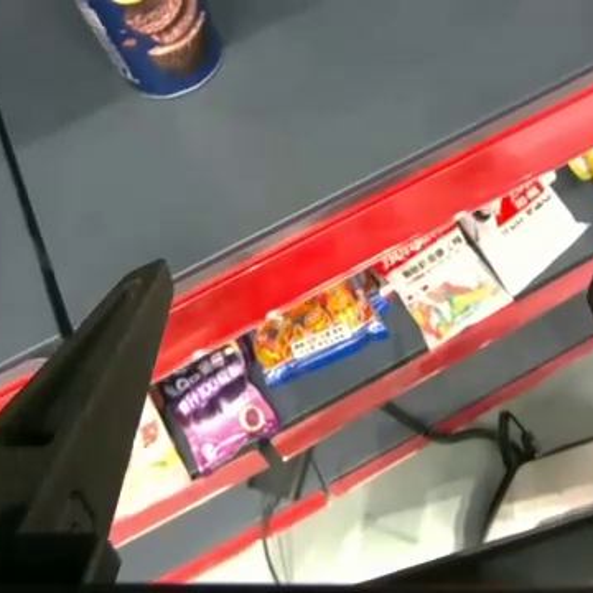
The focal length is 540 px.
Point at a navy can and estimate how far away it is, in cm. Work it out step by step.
Location: (155, 33)
Edges: (106, 48), (219, 48)
Size in pixels = 219 - 106 = 113 px
Real size: about 6.4 cm
Depth = focal length * real size / size in pixels = 540 * 6.4 / 113 = 30.6 cm
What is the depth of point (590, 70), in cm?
29.9
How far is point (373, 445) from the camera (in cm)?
104.6
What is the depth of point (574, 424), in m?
1.114
